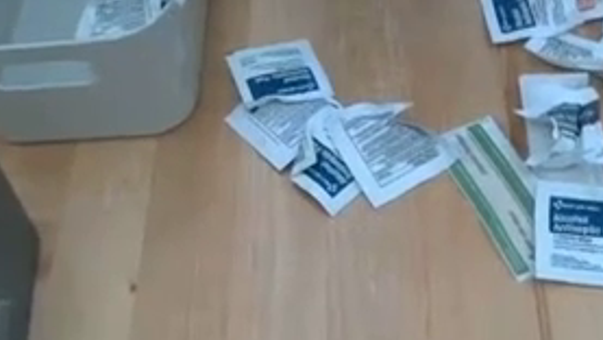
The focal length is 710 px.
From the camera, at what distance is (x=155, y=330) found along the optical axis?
324mm

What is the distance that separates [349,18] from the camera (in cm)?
42.4

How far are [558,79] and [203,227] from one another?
0.652 feet

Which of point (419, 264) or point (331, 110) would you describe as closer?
point (419, 264)

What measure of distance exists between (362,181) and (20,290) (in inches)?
6.87

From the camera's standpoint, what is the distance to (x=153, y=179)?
37.3cm

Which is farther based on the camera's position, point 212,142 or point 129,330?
point 212,142

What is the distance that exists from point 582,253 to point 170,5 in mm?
221

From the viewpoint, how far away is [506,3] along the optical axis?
0.414 m

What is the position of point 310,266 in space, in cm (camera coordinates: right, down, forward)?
(0.4, 4.7, 33.5)

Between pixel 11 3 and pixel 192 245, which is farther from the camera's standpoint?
pixel 11 3

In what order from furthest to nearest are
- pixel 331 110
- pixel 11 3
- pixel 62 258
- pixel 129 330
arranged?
pixel 11 3, pixel 331 110, pixel 62 258, pixel 129 330

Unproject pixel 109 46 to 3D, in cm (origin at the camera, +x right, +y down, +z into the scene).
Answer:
(-8.8, -5.6, 32.8)

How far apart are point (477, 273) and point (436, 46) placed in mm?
141

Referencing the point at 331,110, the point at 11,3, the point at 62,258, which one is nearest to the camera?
the point at 62,258

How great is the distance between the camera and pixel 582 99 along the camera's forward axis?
365 millimetres

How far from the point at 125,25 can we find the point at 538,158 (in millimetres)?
240

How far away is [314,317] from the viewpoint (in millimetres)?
320

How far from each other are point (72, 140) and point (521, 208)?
241 mm

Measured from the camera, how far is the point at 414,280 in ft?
1.068

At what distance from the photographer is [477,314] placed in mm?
313

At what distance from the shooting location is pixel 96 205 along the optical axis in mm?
368

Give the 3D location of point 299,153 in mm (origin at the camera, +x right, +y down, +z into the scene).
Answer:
(-2, -8, 369)
